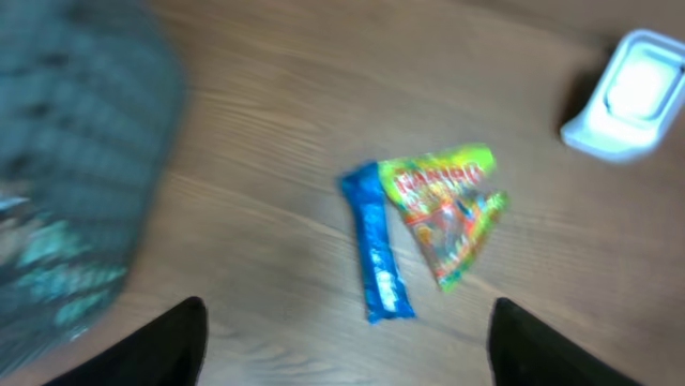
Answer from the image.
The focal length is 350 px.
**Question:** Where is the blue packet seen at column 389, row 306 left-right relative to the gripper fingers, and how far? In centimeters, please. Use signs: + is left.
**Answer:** -5.3

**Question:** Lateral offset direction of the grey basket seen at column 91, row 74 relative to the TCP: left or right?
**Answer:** left

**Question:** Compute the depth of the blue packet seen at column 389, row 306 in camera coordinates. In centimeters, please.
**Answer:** 41.0

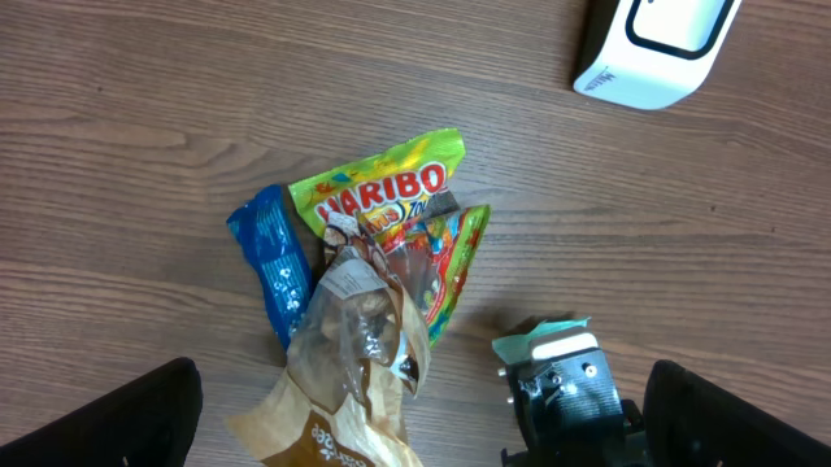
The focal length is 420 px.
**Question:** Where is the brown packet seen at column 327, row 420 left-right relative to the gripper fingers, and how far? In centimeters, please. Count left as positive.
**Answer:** 5.8

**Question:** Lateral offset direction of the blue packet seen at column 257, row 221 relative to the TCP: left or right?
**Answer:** left

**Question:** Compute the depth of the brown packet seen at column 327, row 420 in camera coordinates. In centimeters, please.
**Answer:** 27.5

